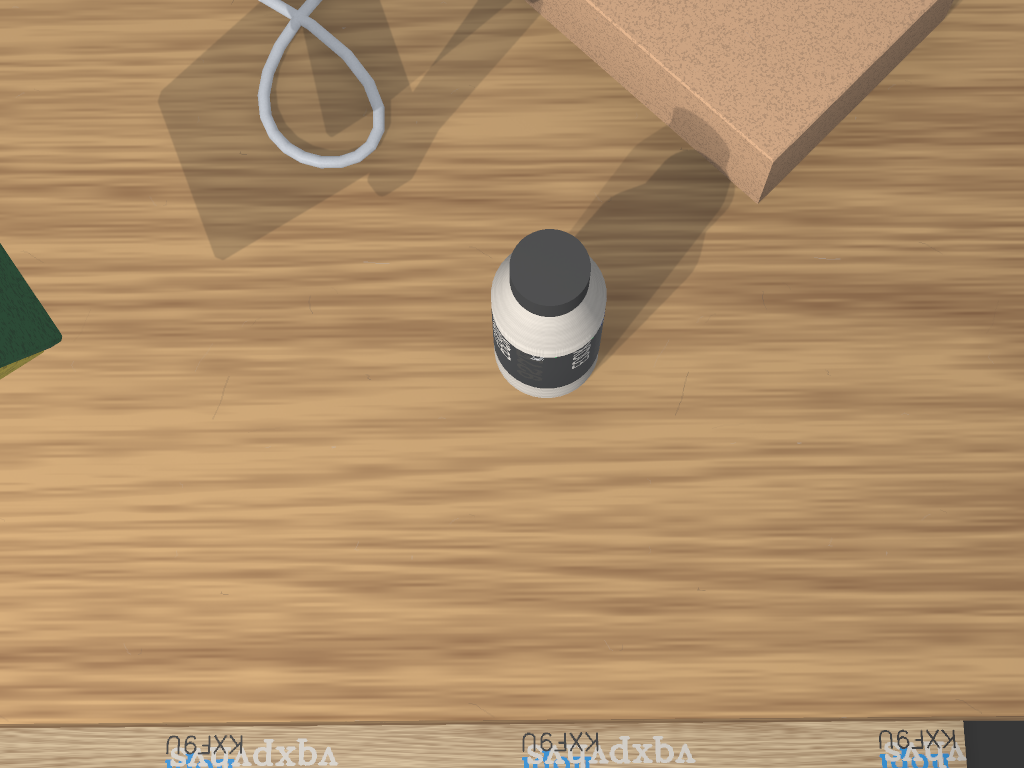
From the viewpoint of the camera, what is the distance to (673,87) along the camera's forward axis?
67.0 centimetres

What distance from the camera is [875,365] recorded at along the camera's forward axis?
67.5cm

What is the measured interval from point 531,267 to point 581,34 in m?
0.166

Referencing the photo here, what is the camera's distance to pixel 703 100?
65.9 centimetres

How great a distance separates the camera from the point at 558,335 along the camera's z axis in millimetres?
600

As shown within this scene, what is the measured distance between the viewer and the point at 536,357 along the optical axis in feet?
2.022

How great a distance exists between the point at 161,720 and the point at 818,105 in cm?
36.7

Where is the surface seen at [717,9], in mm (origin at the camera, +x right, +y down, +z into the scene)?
(87, -158, 670)

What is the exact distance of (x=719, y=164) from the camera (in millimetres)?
694

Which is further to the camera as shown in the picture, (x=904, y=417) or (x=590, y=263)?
(x=904, y=417)

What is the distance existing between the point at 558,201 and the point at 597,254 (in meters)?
0.030

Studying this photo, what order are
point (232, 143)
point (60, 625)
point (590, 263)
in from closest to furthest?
point (590, 263)
point (60, 625)
point (232, 143)

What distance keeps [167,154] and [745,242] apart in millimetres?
258

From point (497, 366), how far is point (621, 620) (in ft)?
0.391

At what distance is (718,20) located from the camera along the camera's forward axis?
66.8 centimetres

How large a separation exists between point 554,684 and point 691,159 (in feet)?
0.778

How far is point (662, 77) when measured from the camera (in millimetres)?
671

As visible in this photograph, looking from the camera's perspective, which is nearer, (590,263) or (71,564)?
(590,263)

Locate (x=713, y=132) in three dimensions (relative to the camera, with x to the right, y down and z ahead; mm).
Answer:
(85, -107, 674)

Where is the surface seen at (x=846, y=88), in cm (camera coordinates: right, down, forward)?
(13.9, -12.3, 66.0)

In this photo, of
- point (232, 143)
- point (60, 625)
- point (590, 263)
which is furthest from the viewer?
point (232, 143)

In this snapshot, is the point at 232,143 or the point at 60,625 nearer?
the point at 60,625

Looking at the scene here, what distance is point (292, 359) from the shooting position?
2.224ft
